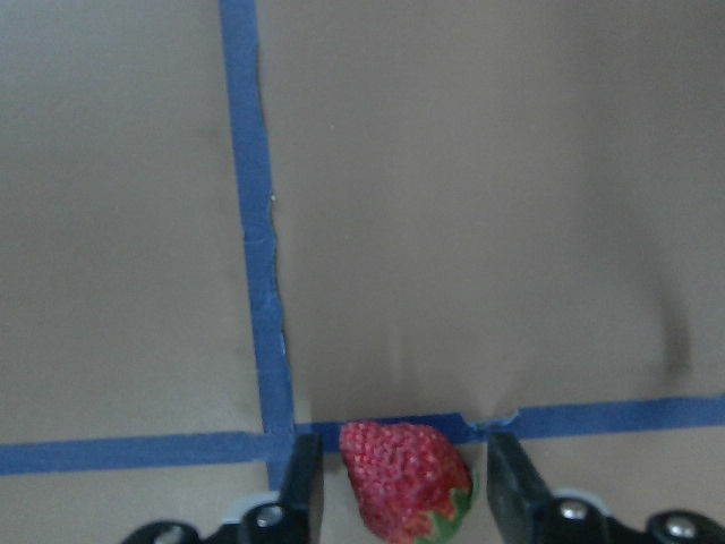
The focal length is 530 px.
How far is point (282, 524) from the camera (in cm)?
10.8
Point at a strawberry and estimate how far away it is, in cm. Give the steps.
Location: (411, 482)
Opposite edges: (351, 482), (471, 482)
Span in the image = 471 - 351 = 120 px
Real span ~ 3.1 cm
Distance = focal length * real span / span in the image = 530 * 3.1 / 120 = 13.7 cm
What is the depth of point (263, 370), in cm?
15.5
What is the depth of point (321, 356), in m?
0.154
